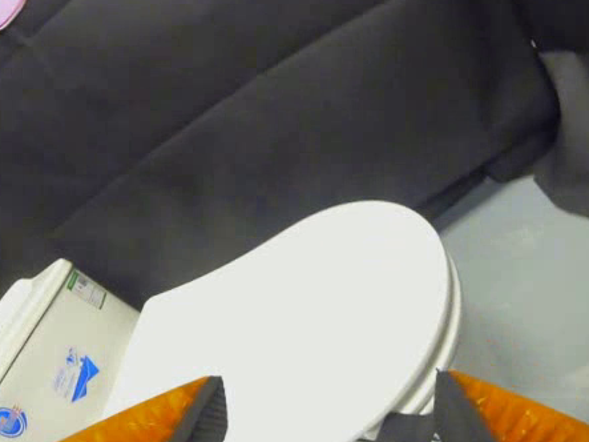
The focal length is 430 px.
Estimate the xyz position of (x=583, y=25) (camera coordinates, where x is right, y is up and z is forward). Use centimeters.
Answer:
(51.3, 39.5, 56.0)

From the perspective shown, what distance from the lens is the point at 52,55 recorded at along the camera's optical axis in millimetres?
744

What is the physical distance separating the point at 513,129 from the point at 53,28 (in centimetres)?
107.9

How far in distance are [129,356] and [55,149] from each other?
23.55 inches

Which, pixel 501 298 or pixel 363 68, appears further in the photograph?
pixel 363 68

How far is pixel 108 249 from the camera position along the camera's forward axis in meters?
1.042

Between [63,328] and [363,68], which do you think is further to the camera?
[363,68]

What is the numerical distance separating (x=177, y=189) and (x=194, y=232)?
13.4 cm

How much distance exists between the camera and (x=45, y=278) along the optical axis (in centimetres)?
56.6

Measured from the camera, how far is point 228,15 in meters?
0.736

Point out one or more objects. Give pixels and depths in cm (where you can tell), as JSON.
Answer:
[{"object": "closed toilet lid", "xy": [301, 332]}, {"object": "cistern", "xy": [35, 360], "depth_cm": 43.6}, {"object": "small dark strap", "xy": [408, 433]}]

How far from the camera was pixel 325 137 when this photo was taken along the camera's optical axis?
905 mm

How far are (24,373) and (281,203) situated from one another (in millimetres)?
706

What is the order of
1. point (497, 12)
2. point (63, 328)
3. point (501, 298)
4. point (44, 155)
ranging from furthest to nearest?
point (44, 155), point (497, 12), point (501, 298), point (63, 328)

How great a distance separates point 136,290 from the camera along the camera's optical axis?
1129 millimetres

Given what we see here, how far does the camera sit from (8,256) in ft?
3.383

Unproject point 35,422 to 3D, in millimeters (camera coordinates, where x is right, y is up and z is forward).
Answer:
(-310, -277, 376)

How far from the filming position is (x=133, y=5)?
0.706 m
